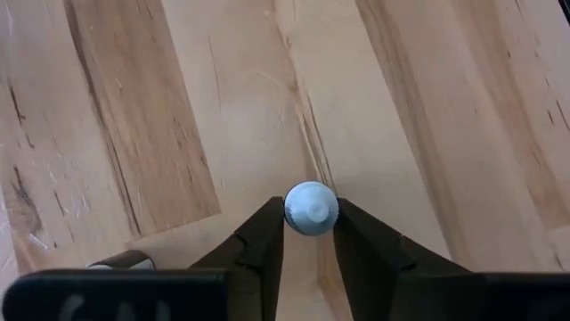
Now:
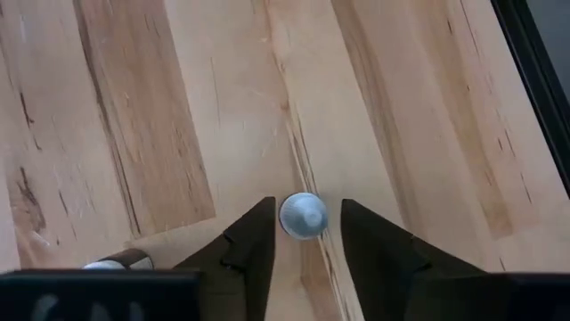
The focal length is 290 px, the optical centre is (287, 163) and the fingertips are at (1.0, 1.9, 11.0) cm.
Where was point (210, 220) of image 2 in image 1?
[215, 217]
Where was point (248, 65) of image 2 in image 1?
[249, 43]
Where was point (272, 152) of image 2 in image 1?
[280, 139]
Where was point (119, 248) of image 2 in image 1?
[119, 249]
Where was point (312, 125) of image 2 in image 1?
[324, 106]
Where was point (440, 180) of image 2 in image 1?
[477, 163]
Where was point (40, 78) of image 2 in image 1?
[29, 70]
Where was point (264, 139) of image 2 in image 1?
[270, 125]
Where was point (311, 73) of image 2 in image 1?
[321, 47]
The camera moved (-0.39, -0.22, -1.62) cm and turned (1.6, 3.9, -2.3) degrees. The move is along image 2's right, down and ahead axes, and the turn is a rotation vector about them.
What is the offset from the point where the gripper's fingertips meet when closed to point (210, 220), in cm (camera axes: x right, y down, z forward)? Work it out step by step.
Same point in image 1: (215, 217)
Lens distortion: small
Without the rotation = (215, 217) rotated by (-1.6, -3.9, 2.3) degrees = (191, 223)
Parallax in x = 191 - 210 = -19 px
Pixels from centre = 191 - 287 = -96 px
Depth = (focal length · move right - pixels from centre · move ahead) / parallax = (290 · (-0.39) - (-96) · (-1.62)) / (-19) = (-113.1 - 155.52) / (-19) = -268.62 / (-19) = 14.1 cm
Right of the camera = (x - centre x) · depth / focal length = (210 - 287) · 14.1 / 290 = -3.7 cm
Down from the camera = (y - centre y) · depth / focal length = (220 - 163) · 14.1 / 290 = 2.8 cm
From the fingertips = (right, down, depth) - fingertips = (-3.7, 2.8, 14.1) - (1.0, 1.9, 11.0) = (-4.7, 0.9, 3.1) cm
Between the fingers? no
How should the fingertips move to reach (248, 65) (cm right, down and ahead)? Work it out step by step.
Same point in image 1: (249, 43)
Lens distortion: small
Without the rotation = (249, 43) rotated by (-1.6, -3.9, 2.3) degrees = (234, 49)
Parallax in y = 49 - 65 = -16 px
Pixels from centre = 49 - 163 = -114 px
Depth = (focal length · move down - pixels from centre · move ahead) / parallax = (290 · (-0.22) - (-114) · (-1.62)) / (-16) = (-63.8 - 184.68) / (-16) = -248.48 / (-16) = 15.5 cm
Right of the camera = (x - centre x) · depth / focal length = (248 - 287) · 15.5 / 290 = -2.1 cm
Down from the camera = (y - centre y) · depth / focal length = (65 - 163) · 15.5 / 290 = -5.2 cm
From the fingertips = (right, down, depth) - fingertips = (-2.1, -5.2, 15.5) - (1.0, 1.9, 11.0) = (-3.1, -7.1, 4.5) cm
Between the fingers? no
